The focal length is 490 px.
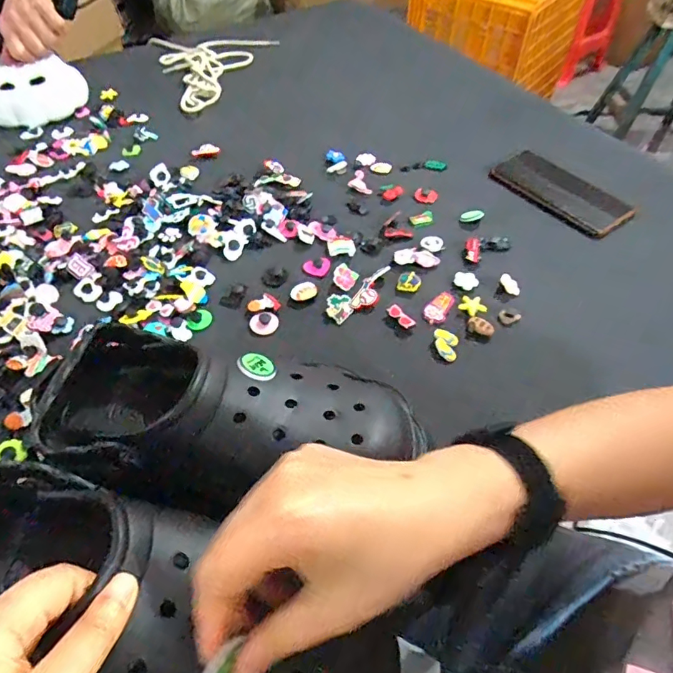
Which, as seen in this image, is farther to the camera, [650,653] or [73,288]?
[73,288]

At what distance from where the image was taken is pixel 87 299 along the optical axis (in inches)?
19.42

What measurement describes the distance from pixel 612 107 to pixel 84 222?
85.70 inches

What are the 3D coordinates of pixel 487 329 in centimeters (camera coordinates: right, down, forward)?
(13.8, -0.7, 45.1)

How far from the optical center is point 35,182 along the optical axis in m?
0.614

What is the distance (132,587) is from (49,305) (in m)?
0.347

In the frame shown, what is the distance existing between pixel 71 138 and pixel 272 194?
12.67 inches

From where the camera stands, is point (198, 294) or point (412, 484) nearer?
point (412, 484)

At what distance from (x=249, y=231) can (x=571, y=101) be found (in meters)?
2.279

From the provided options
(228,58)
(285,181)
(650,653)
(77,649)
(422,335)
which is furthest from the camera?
(228,58)

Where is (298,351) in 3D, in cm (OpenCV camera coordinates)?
(-3.6, 1.4, 45.7)

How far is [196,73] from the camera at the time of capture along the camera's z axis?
789 millimetres

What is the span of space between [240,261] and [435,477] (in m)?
0.359

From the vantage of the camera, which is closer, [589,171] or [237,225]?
[237,225]

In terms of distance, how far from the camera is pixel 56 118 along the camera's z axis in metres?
0.715

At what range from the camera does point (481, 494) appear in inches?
8.99

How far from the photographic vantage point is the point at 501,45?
1.609 meters

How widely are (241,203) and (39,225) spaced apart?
0.230 metres

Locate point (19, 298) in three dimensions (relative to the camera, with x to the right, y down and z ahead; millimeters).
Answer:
(-312, -37, 483)

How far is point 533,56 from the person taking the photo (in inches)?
63.20

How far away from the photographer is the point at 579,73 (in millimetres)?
2251

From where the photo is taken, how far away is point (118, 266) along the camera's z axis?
20.22 inches

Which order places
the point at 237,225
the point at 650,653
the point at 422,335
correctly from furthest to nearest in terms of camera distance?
the point at 237,225
the point at 422,335
the point at 650,653
